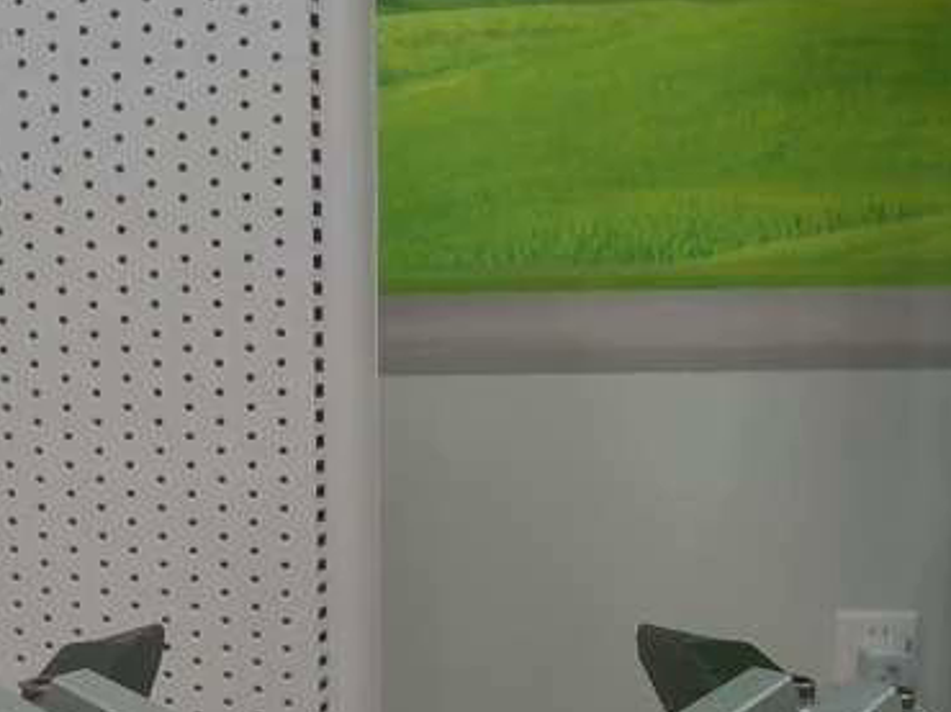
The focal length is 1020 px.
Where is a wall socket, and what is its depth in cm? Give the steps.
Location: (875, 641)
Opposite edges: (837, 645), (919, 649)
Apparent size = sqrt((919 - 837)**2 + (649 - 645)**2) = 82 px
Actual size ~ 8.3 cm
Depth = focal length * actual size / apparent size = 1020 * 8.3 / 82 = 103.2 cm
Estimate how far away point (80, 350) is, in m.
0.549
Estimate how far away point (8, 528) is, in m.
0.566
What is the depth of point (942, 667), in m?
1.078
